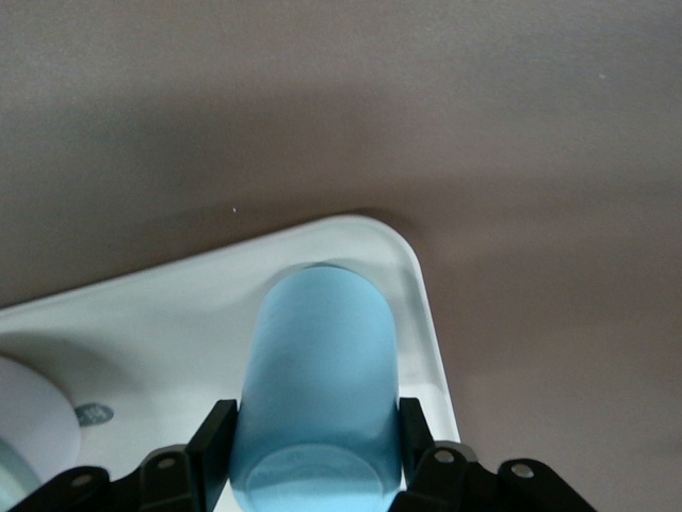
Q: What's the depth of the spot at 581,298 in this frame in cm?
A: About 21.2cm from the camera.
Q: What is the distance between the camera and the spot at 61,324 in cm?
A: About 21.1cm.
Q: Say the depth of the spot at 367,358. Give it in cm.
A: 14.7cm from the camera.
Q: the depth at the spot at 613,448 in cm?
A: About 25.6cm from the camera.
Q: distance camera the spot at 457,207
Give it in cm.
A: Maybe 19.1cm.
